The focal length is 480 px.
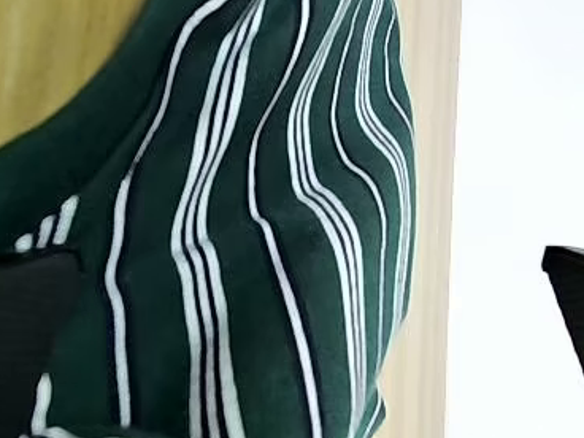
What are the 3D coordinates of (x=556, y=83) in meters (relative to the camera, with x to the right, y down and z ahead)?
(0.353, -0.182, 0.668)

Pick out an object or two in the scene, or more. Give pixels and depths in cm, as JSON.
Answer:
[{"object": "cloth", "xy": [227, 242], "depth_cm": 14.3}]

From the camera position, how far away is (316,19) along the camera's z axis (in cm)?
19.2

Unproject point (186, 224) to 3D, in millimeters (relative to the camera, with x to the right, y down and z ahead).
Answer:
(-30, 2, 134)

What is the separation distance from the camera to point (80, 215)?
114 mm

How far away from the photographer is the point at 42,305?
0.239 feet

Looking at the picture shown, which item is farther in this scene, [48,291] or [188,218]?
[188,218]

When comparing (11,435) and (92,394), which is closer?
(11,435)

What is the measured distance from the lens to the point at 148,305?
12.3 cm

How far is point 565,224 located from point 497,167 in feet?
0.369

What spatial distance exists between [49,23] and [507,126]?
0.675 metres

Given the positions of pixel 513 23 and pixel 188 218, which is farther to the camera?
pixel 513 23

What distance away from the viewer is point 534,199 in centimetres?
66.3

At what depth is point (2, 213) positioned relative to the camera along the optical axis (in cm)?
10.1

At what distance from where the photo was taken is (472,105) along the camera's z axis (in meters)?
0.695

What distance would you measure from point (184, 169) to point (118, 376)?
0.058m

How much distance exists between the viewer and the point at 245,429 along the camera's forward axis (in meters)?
0.124
